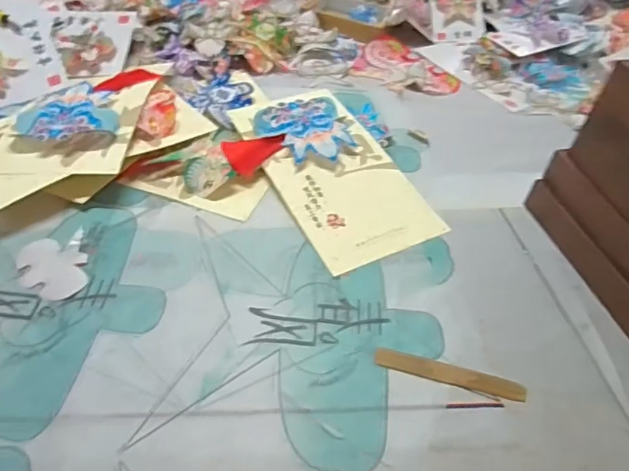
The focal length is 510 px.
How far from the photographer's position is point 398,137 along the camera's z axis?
0.777m

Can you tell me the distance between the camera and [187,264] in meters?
0.583

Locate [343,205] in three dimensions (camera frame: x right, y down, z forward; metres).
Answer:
(0.037, -0.039, 0.660)

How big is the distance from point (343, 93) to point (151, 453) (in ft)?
1.982

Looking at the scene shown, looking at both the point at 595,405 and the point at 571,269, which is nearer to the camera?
the point at 595,405

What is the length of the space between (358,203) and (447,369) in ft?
0.792

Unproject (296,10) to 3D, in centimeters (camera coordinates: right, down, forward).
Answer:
(-3.5, -44.8, 101.3)

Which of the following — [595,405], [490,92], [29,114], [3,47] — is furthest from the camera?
[490,92]

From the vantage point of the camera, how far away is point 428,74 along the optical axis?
3.027ft

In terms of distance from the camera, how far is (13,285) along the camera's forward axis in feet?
1.813

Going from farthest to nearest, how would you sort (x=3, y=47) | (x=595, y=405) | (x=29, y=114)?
(x=3, y=47) → (x=29, y=114) → (x=595, y=405)

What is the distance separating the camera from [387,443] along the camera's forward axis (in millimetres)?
462

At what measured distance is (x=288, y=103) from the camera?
75.0cm

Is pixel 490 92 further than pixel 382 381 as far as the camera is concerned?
Yes

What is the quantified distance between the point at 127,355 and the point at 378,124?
48.9 cm

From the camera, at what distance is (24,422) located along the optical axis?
1.487 feet

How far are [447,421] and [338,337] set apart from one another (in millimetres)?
129

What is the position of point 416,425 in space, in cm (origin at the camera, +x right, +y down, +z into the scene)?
(9.4, 17.5, 47.5)

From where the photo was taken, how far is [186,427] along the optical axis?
455mm

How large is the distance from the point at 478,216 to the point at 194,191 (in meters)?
0.372

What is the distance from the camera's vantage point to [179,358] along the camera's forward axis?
497mm

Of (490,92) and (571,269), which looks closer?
(571,269)

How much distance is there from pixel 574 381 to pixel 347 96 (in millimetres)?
528
